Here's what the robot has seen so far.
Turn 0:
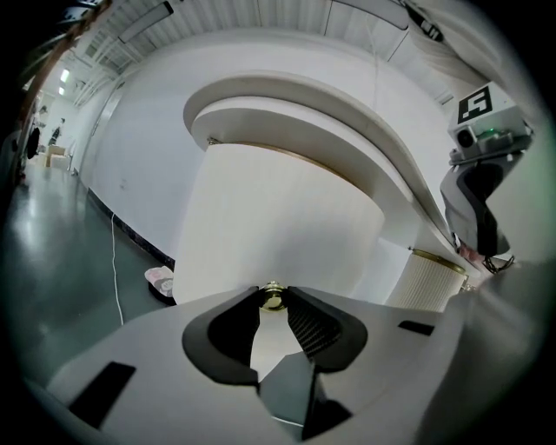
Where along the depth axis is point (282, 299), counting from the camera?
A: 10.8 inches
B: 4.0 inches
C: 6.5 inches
B
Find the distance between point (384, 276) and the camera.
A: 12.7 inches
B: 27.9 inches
B
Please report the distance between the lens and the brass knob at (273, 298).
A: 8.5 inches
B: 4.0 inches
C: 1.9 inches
B
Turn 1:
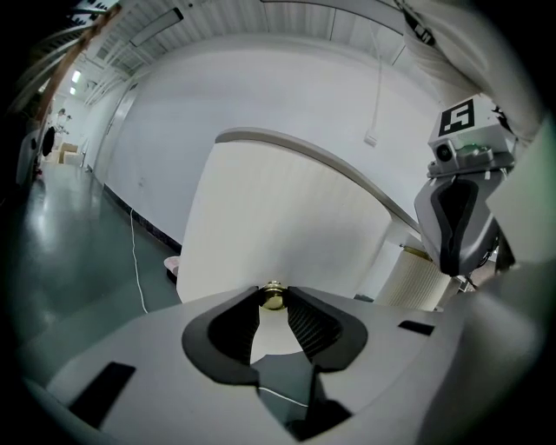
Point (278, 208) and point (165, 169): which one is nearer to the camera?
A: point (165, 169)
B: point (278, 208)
B
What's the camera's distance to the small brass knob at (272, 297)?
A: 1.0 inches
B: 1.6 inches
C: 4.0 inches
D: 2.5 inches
C
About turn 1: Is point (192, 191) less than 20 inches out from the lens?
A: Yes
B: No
B
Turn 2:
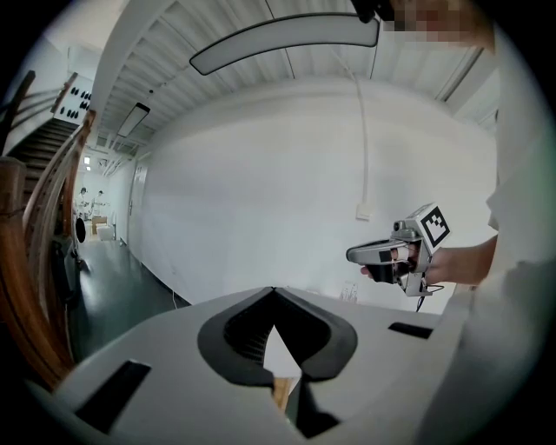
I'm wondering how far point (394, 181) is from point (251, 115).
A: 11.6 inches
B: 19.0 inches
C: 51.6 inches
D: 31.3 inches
C
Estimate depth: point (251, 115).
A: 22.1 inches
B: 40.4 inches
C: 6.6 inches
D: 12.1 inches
B
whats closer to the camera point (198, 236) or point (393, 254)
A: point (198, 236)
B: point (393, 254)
B
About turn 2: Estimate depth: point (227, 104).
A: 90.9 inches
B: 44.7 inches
B
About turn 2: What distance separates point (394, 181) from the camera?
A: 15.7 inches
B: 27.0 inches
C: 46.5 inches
B
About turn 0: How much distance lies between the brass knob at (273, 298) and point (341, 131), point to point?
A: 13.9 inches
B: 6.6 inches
B
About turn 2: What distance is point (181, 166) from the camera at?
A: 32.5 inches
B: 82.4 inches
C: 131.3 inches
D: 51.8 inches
D
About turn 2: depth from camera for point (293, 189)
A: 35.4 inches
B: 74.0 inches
A
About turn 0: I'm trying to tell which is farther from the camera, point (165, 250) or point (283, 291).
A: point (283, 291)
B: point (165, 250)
B
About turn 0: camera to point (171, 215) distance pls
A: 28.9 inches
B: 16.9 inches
A
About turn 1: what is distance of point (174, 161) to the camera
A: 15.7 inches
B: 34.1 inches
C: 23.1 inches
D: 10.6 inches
B
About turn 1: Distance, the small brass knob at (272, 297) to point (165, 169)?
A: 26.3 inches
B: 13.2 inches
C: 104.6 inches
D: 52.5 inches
D
